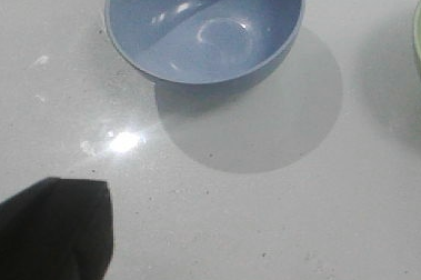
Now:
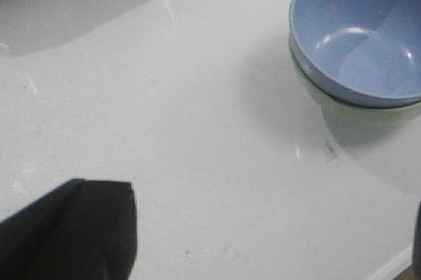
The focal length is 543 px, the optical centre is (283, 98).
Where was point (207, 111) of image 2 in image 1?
[299, 90]
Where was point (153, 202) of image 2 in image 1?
[231, 188]
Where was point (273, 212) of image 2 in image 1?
[367, 223]
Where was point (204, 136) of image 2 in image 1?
[294, 118]
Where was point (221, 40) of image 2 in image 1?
[322, 7]
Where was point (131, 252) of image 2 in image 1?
on the gripper
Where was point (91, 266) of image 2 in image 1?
on the gripper
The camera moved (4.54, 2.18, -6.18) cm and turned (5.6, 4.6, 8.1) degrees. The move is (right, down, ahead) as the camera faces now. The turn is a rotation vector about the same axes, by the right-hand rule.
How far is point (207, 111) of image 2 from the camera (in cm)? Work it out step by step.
In image 1: (299, 90)
Lens distortion: small
With the camera's turn undone = (299, 90) rotated by (-5.6, -4.6, -8.1) degrees = (258, 144)
Disparity in x = 258 − 207 = 51 px
Pixels from centre = 258 − 283 = -25 px
Depth = (focal length × move right − pixels from centre × move ahead) ÷ disparity = (543 × 4.54 − (-25) × (-6.18)) ÷ 51 = (2465.22 − 154.5) ÷ 51 = 2310.72 ÷ 51 = 45.3 cm
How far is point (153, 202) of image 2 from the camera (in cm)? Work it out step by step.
In image 1: (231, 188)
Lens distortion: small
With the camera's turn undone = (231, 188) rotated by (-5.6, -4.6, -8.1) degrees = (203, 255)
Disparity in y = 255 − 202 = 53 px
Pixels from centre = 255 − 98 = 157 px
Depth = (focal length × move down − pixels from centre × move ahead) ÷ disparity = (543 × 2.18 − 157 × (-6.18)) ÷ 53 = (1183.74 − (-970.26)) ÷ 53 = 2154 ÷ 53 = 40.6 cm
